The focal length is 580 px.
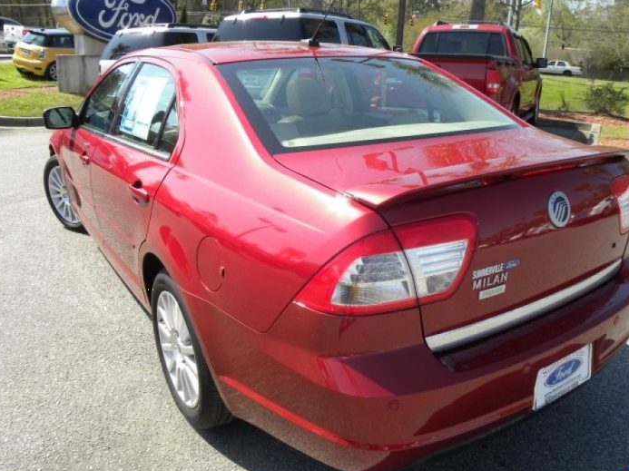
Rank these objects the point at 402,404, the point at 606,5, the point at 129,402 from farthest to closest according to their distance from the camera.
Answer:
the point at 606,5, the point at 129,402, the point at 402,404

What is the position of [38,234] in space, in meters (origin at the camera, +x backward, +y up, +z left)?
(-5.38, 0.01, 2.52)

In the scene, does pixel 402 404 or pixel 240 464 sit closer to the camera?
pixel 402 404

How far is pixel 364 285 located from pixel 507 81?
793 centimetres

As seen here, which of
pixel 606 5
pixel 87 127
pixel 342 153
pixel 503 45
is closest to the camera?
pixel 342 153

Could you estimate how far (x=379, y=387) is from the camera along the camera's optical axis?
5.77ft

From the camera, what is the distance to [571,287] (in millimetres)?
2247

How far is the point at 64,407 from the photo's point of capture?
9.55 ft

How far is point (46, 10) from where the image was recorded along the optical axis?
44.5 metres

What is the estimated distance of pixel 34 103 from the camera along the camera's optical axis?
13.5 m

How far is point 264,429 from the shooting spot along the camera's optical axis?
7.16ft

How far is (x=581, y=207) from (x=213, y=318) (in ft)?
4.77

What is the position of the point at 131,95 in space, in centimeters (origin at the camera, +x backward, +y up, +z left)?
(-345, 82, 107)

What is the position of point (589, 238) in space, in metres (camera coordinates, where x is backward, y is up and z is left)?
(-2.25, -0.01, -1.07)

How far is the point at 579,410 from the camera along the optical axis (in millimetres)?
2827

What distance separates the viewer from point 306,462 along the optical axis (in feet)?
8.32

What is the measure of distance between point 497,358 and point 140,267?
6.06ft

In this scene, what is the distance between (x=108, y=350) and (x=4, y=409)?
0.66 meters

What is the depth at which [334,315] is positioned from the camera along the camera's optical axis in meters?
1.78

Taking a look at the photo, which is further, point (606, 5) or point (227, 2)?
point (606, 5)

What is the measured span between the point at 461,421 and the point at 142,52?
2857 millimetres

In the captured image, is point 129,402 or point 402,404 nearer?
point 402,404

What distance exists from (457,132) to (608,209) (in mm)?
747
